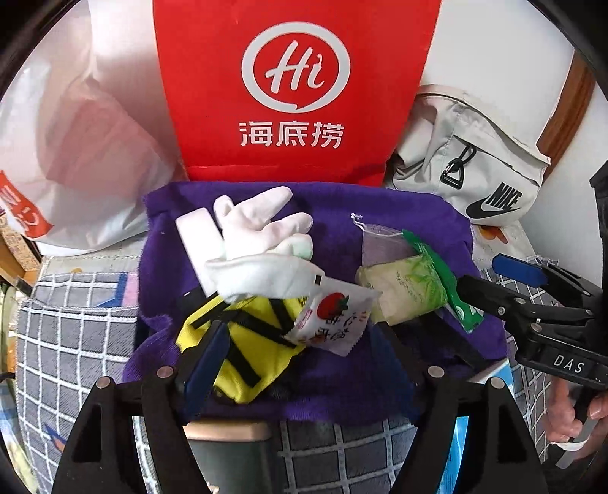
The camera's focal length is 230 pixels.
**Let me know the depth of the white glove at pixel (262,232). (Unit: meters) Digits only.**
0.147

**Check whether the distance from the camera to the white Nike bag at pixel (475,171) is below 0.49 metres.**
Yes

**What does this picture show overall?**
A gripper is held over a purple cloth with a white glove, a yellow and black item and small packets on it, with a large red bag and a pale Nike bag behind.

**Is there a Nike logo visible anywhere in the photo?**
Yes, there is.

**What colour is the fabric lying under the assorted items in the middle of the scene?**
The fabric is purple.

